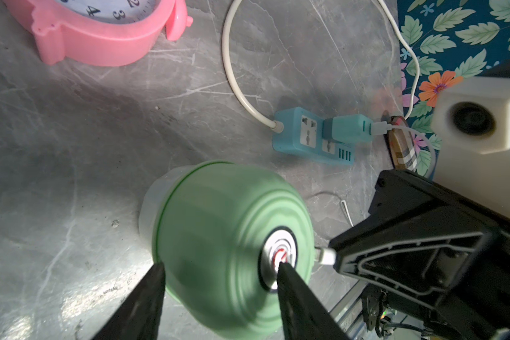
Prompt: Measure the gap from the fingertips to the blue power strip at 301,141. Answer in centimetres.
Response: 19.4 cm

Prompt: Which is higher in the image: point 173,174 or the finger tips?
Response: point 173,174

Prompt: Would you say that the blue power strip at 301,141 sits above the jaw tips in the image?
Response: yes

